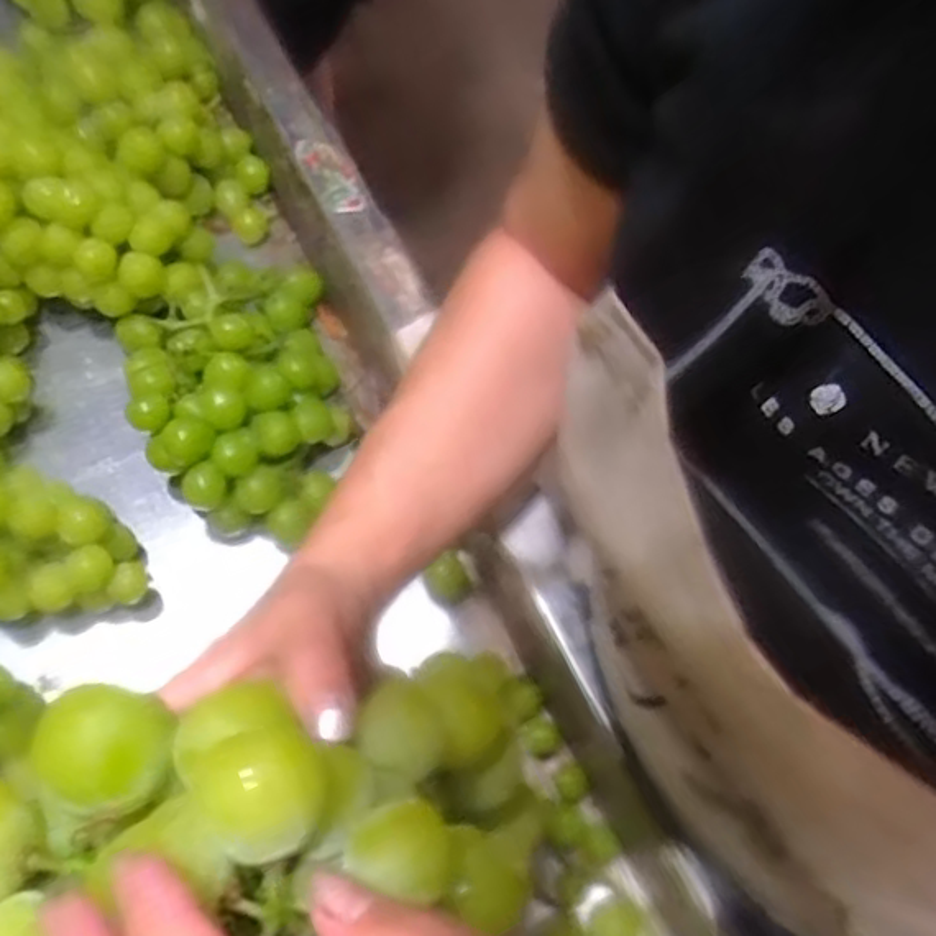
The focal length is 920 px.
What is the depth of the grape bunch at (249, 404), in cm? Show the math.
Edges: (232, 260), (230, 536)
Real size ≈ 17.0 cm
Apparent size = √((232 - 230)² + (536 - 260)²) = 276 px
Distance = focal length × real size / apparent size = 920 × 17.0 / 276 = 56.7 cm
